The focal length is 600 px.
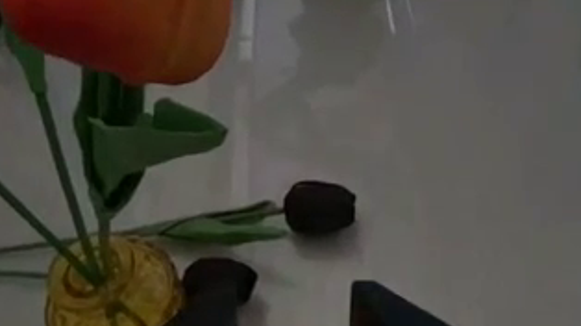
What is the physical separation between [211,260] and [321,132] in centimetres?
14.9

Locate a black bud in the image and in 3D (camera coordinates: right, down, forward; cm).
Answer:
(319,206), at (1.7, 2.8, 37.8)

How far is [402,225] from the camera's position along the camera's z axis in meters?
0.391

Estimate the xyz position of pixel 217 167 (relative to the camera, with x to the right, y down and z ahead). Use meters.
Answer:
(-0.056, 0.004, 0.452)

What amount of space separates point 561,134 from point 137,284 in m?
0.300

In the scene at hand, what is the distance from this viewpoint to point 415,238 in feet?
1.258

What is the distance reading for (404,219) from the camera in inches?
15.53

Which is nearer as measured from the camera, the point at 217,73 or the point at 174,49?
the point at 174,49

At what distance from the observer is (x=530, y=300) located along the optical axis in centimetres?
34.3

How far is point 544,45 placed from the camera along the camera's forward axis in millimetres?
481

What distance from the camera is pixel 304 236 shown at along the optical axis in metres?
0.397

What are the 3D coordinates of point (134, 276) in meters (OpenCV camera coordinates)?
(-0.076, 0.056, 0.286)

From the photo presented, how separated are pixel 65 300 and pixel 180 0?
9.05 inches

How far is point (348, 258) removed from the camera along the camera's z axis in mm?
381

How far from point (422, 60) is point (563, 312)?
0.759ft

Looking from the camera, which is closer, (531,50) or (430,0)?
(531,50)

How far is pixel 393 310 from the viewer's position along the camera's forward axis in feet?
0.299

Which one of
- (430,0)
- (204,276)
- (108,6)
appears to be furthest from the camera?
(430,0)
